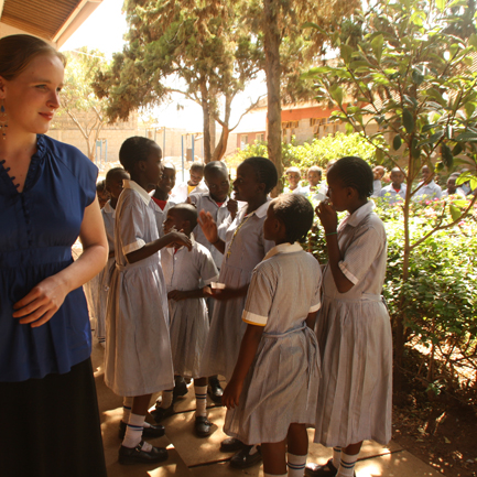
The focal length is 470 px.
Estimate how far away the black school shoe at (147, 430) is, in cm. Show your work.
Opposite edges: (118, 429), (165, 429)
Actual span parallel to the image plane ~ 30.3 cm
Span in pixels = 165 - 118 = 47 px
Distance from the camera = focal length * actual span / span in pixels = 470 * 30.3 / 47 = 303.0 cm
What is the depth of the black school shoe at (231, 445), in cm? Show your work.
Opposite edges: (220, 446), (246, 446)
Actual span parallel to the image plane ~ 16.2 cm
Span in pixels = 246 - 220 = 26 px
Distance from the camera = focal length * actual span / span in pixels = 470 * 16.2 / 26 = 292.8 cm
